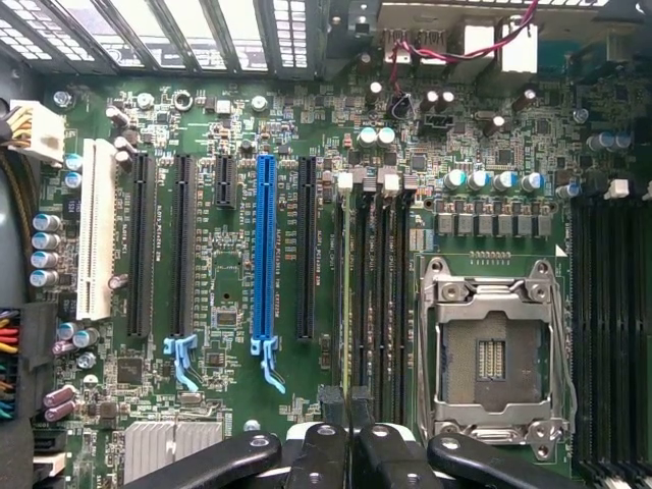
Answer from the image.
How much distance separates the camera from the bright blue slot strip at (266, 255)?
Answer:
19.9 cm from the camera.
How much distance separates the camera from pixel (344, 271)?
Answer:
20.3 cm from the camera.
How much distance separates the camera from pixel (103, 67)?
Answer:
19.9 cm from the camera.
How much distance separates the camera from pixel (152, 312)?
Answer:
20.1 cm from the camera.
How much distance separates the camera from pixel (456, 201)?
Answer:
21.0 cm from the camera.
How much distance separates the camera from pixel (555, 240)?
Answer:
21.1 cm from the camera.
